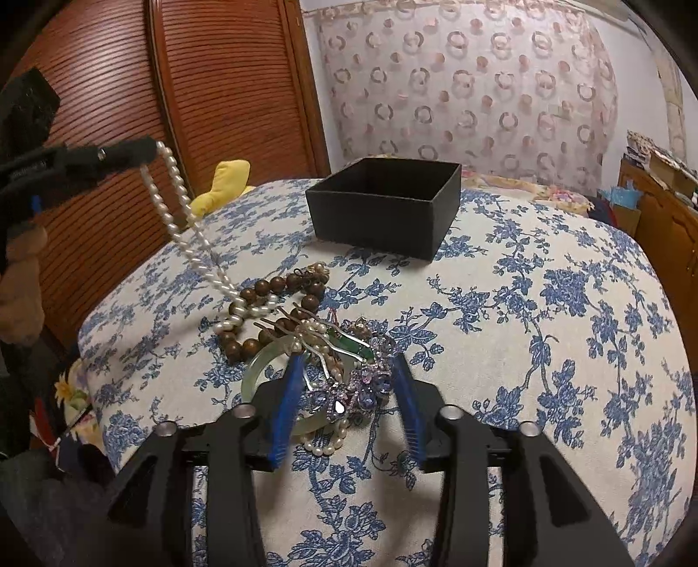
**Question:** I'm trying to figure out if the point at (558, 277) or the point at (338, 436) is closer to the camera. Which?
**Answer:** point at (338, 436)

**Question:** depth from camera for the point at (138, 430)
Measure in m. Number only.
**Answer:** 0.132

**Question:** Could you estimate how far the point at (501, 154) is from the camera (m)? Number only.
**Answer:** 1.553

